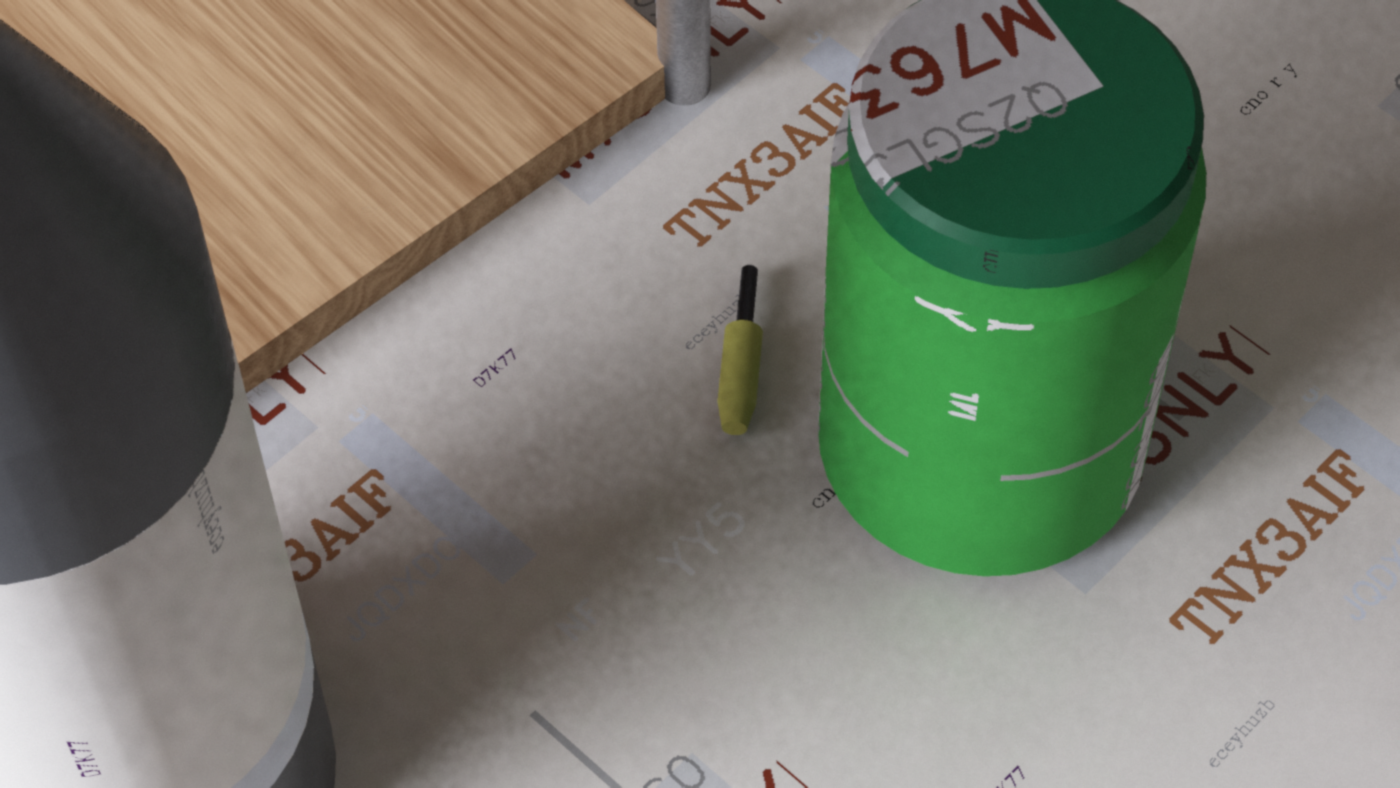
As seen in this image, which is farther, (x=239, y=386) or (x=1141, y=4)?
(x=1141, y=4)

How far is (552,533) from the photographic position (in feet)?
2.11

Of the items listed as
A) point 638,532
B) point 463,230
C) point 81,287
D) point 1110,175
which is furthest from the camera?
point 463,230

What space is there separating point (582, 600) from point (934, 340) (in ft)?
0.38

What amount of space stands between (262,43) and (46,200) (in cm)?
28.8

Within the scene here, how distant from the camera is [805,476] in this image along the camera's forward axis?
2.134 feet

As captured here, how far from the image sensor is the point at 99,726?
510 mm

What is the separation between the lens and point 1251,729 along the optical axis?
615mm

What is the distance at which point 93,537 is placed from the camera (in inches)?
18.20

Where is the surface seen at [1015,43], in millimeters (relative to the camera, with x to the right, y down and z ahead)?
(61, -68, 558)

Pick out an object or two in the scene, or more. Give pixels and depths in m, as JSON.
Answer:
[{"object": "jar", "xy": [1005, 275], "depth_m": 0.540}]

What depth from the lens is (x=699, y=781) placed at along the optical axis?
60.9 cm

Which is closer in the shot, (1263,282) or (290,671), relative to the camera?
(290,671)

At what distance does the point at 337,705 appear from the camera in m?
0.62

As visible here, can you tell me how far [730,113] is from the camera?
707 mm

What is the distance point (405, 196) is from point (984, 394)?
6.81 inches

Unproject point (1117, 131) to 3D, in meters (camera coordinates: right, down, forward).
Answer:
(0.079, -0.050, 0.546)

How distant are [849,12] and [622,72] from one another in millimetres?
65
